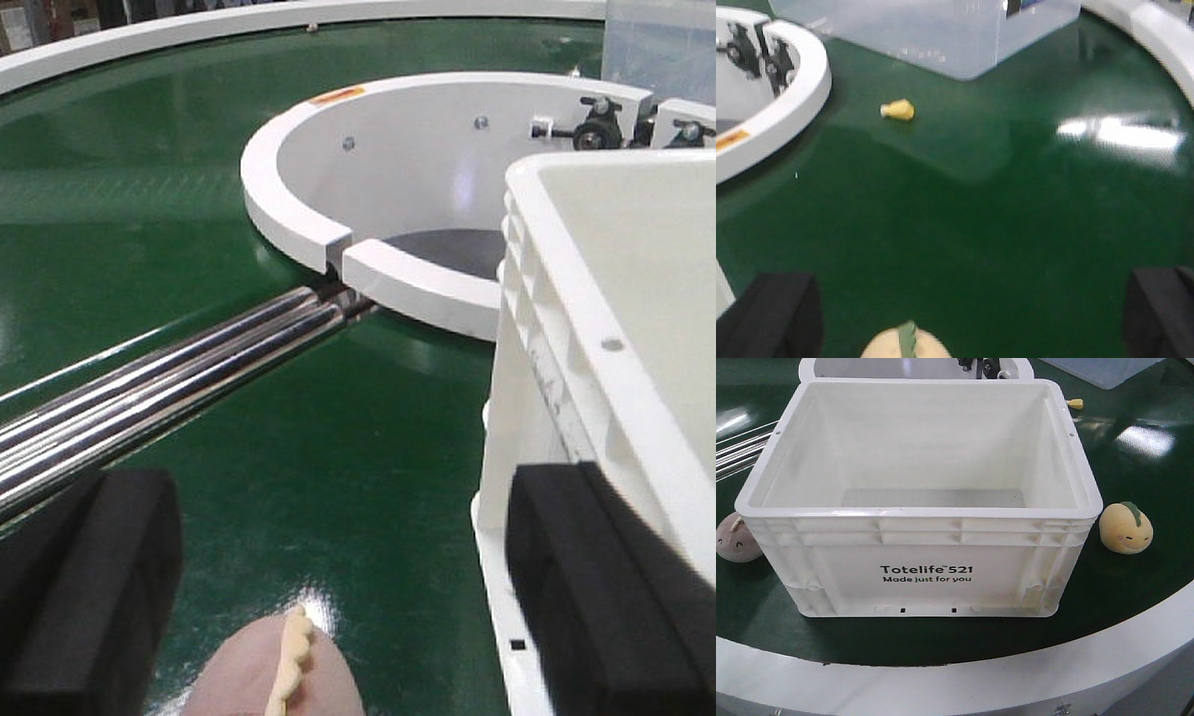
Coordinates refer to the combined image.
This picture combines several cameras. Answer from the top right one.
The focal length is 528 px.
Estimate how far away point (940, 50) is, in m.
0.793
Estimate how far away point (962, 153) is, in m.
0.633
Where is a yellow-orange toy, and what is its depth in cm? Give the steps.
Location: (899, 110)
Edges: (879, 109), (914, 109)
Size in the image = 914 - 879 = 35 px
Real size ≈ 4.8 cm
Depth = focal length · real size / size in the image = 528 · 4.8 / 35 = 72.4 cm
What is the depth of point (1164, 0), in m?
1.182
